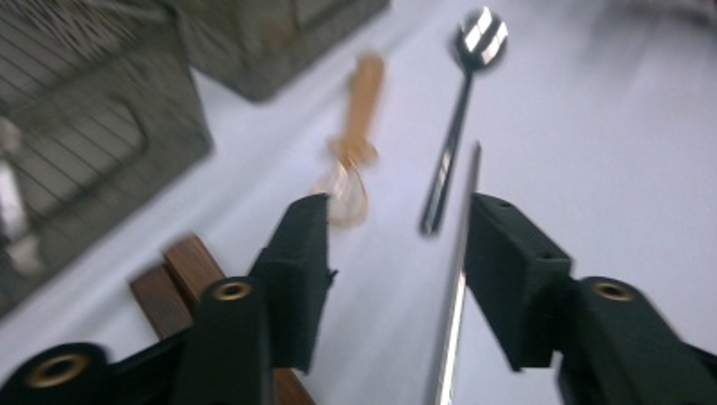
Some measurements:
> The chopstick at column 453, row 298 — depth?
It's about 6.8 inches away.
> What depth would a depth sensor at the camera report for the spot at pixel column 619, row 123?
Depth: 9.8 inches.
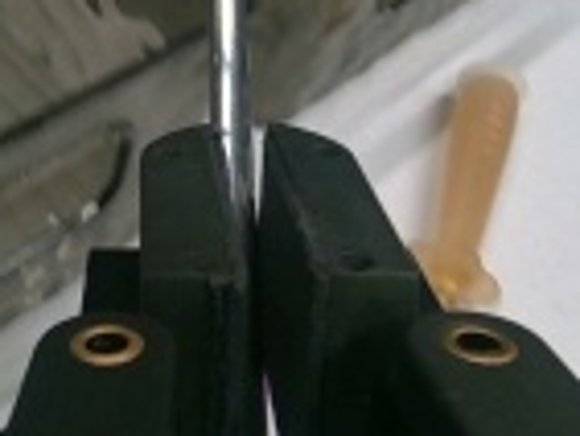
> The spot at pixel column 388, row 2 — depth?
It's about 10.4 inches away.
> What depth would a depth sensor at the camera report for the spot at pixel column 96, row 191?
Depth: 7.5 inches.
